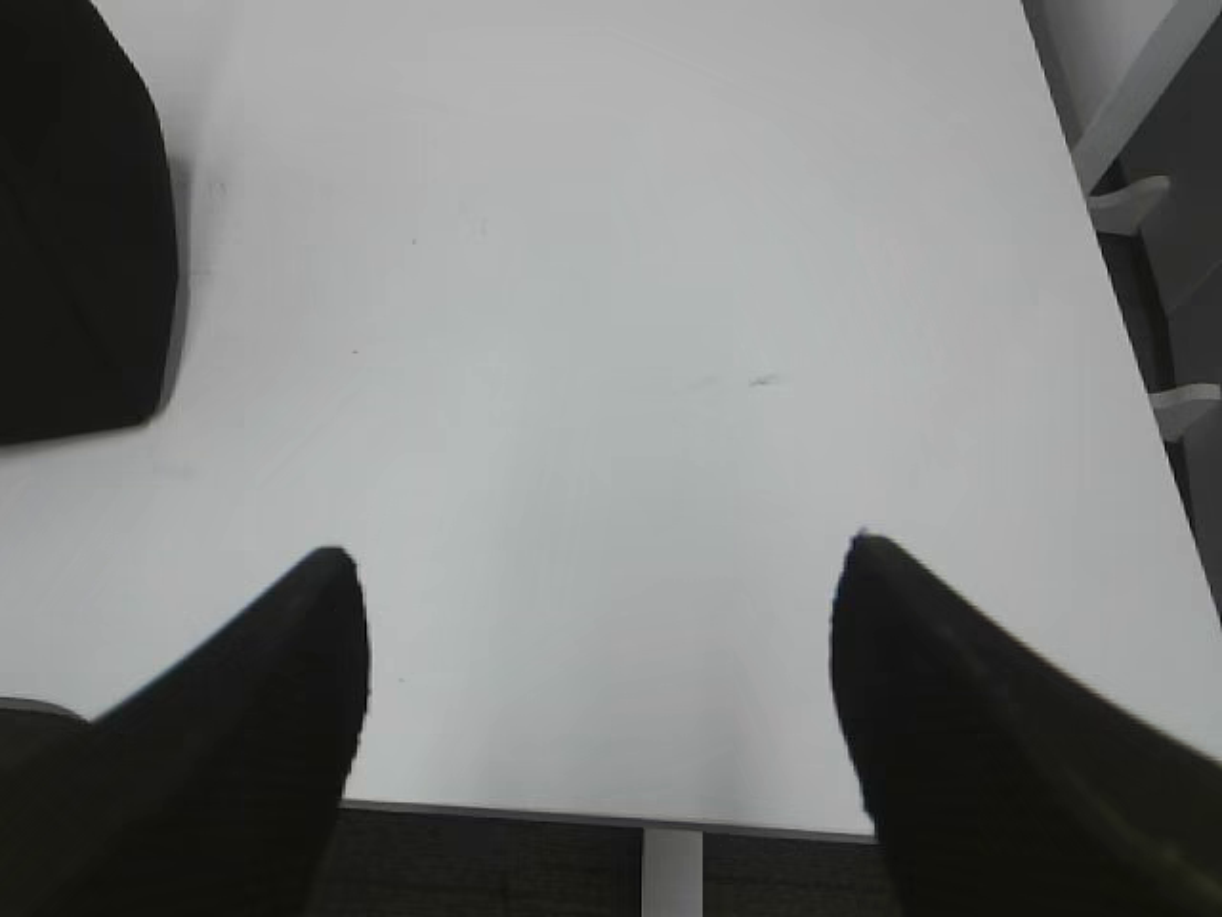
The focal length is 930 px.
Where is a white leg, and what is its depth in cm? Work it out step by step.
Location: (669, 881)
Opposite edges: (642, 872), (701, 872)
Size in the image = 701 - 642 = 59 px
Physical size: about 5.8 cm
Distance = focal length * physical size / size in the image = 930 * 5.8 / 59 = 91.4 cm
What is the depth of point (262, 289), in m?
0.387
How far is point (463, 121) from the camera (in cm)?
44.4
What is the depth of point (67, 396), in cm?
32.9
